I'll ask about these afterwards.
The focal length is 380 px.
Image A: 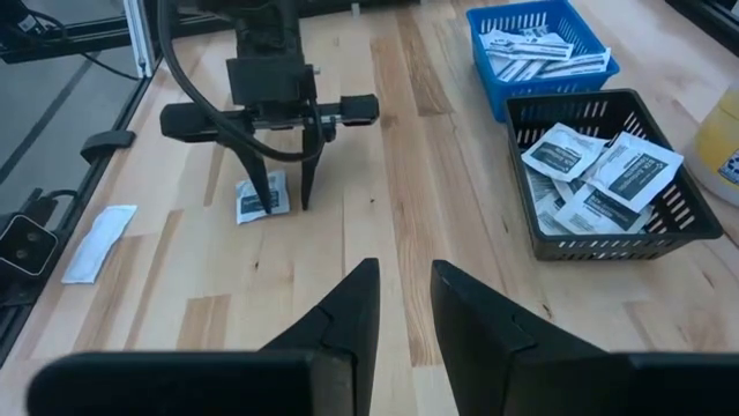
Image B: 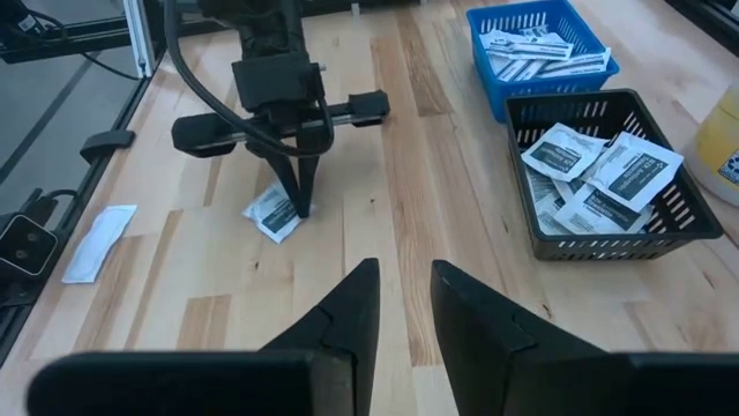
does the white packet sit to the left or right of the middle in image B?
Right
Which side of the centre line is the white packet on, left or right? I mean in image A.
Right
